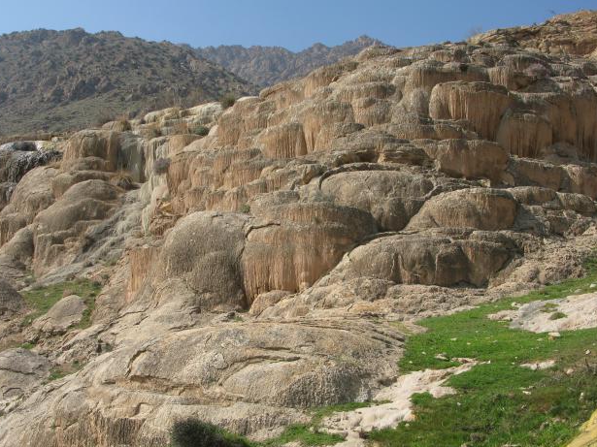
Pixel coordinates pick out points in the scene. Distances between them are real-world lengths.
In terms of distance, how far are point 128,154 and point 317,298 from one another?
88.7ft

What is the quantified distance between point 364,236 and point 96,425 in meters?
10.1

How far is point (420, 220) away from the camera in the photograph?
2250cm

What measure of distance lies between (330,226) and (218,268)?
3.69 m

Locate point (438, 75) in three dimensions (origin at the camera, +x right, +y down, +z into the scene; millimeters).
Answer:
(5412, -5754, 29639)

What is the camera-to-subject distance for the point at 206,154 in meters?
33.3

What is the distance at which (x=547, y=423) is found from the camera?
437 inches

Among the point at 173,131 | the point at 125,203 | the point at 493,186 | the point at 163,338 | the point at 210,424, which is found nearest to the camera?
the point at 210,424

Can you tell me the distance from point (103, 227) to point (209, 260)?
15208 millimetres

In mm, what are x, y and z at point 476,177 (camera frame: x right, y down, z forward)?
(5974, -1535, 25752)

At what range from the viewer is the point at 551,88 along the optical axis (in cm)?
3111

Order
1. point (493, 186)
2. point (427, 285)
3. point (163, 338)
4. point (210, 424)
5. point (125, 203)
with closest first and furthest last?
1. point (210, 424)
2. point (163, 338)
3. point (427, 285)
4. point (493, 186)
5. point (125, 203)

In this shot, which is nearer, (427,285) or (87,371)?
(87,371)

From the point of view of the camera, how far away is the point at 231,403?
1405 cm

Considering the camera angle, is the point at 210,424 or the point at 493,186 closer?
the point at 210,424

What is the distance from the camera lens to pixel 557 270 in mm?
20207

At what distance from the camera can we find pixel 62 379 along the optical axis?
18.2 metres

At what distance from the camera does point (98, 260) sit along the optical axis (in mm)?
34441

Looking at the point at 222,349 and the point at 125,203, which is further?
the point at 125,203

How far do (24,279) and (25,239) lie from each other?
349 cm

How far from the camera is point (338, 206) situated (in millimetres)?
22459

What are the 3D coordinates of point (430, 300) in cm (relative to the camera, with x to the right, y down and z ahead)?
(336, 195, 1942)

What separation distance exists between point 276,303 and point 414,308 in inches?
171
